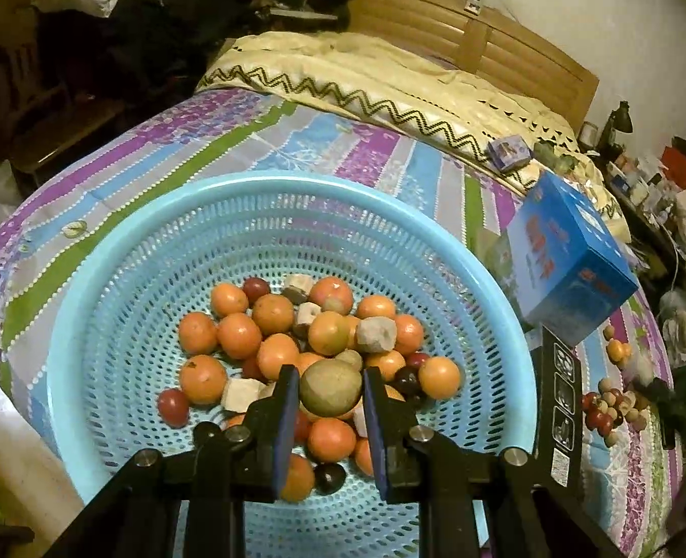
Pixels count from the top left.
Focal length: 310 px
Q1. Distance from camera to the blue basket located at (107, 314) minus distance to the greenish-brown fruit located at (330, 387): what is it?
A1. approx. 7.0 centimeters

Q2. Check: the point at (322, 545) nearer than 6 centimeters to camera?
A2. nope

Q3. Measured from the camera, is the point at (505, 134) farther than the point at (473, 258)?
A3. yep

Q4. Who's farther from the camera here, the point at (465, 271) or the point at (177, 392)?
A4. the point at (465, 271)

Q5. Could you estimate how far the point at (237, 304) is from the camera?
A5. approx. 27.8 centimeters

